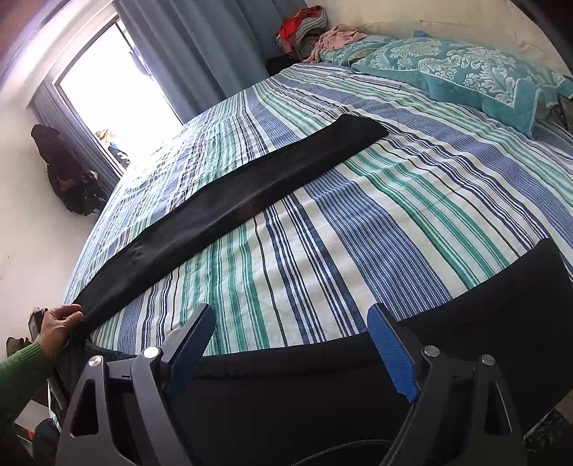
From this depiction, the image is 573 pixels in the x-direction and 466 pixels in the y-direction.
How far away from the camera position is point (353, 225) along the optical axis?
19.9 cm

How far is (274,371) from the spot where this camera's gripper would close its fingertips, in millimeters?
53

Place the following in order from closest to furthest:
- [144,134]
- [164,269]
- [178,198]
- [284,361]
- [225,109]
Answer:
[284,361] < [164,269] < [178,198] < [225,109] < [144,134]

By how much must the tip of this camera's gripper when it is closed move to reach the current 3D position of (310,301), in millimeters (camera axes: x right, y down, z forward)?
(15, 6, 42)

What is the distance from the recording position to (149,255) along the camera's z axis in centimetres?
31.7

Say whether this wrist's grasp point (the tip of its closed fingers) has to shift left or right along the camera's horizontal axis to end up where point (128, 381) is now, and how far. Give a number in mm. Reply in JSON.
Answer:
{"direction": "left", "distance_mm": 57}

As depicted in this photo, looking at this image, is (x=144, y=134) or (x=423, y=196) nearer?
(x=423, y=196)

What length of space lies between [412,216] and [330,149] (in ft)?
0.596

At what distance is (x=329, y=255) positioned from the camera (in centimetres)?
19.2

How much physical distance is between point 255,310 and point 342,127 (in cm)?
32.8

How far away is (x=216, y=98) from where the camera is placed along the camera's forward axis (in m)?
1.743

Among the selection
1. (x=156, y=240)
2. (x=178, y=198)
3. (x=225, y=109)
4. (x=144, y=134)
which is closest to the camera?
(x=156, y=240)

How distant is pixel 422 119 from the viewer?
0.896ft

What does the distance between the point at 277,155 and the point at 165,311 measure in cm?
30.2

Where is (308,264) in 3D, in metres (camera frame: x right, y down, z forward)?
(0.016, 0.015, 0.194)

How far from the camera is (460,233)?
146 millimetres

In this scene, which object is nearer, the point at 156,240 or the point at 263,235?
the point at 263,235

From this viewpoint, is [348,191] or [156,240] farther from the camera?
[156,240]

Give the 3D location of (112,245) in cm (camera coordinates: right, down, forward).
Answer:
(-49.4, -0.6, 46.8)

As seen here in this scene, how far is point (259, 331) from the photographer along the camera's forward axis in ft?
0.563

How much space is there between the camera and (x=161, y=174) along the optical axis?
65.3 centimetres

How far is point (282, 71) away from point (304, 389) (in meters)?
1.613

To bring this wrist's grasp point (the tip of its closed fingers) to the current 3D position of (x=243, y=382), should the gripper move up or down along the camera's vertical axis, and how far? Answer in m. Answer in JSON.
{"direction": "down", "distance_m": 0.065}

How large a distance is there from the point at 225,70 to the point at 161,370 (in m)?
2.285

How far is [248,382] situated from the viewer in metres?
0.140

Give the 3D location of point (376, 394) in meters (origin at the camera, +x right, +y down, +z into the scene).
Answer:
(0.053, 0.089, 0.105)

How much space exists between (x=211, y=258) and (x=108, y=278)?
29.9cm
